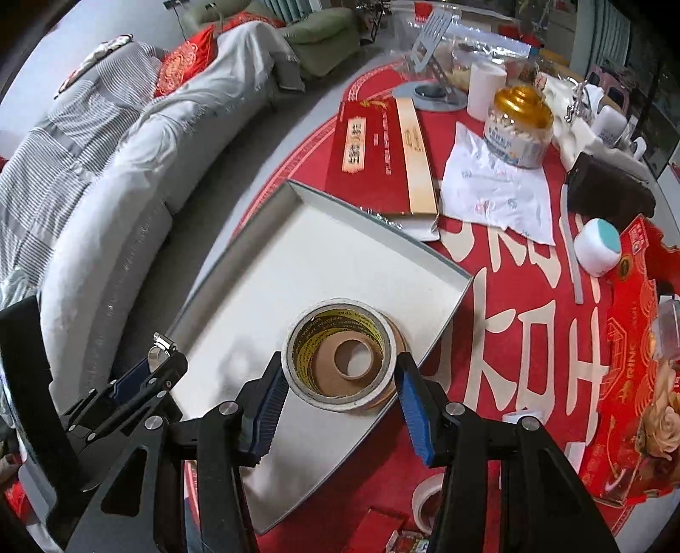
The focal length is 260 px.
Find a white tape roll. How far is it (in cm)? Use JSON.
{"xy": [336, 402], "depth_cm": 10.4}
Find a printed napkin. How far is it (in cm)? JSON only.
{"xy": [497, 191], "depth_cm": 25.9}
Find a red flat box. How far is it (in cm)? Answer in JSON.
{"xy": [370, 157], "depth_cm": 28.9}
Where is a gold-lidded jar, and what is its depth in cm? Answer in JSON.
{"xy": [519, 127], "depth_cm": 22.5}
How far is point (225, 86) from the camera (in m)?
0.728
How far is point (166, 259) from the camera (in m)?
0.893
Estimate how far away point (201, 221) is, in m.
0.932
